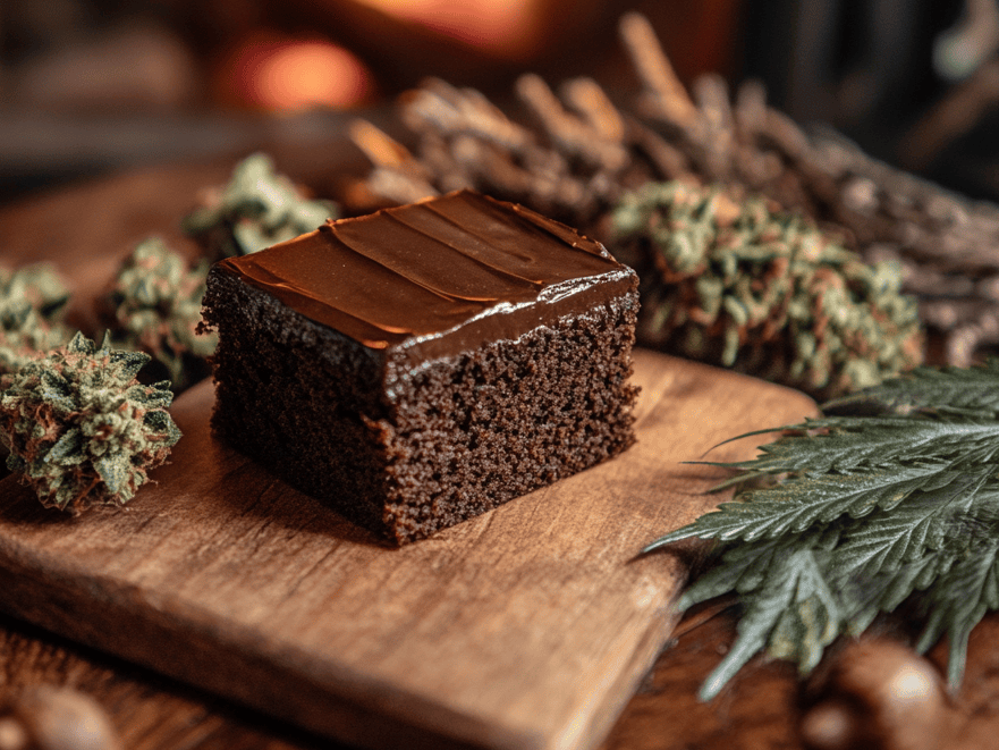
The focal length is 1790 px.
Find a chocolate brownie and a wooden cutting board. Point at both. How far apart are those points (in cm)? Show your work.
Chocolate brownie: pixel (424, 357), depth ≈ 27.8 cm
Wooden cutting board: pixel (381, 616), depth ≈ 26.5 cm
Difference across the image ≈ 3.8 cm
Depth difference = 27.8 - 26.5 = 1.3 cm
Straight-line distance = √(difference across the image² + depth difference²) = √(3.8² + 1.3²) = 4.0 cm
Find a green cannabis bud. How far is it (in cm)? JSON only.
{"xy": [761, 291], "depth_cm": 32.7}
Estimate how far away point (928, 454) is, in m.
0.291
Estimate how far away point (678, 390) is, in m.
0.328
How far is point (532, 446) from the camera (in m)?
0.298
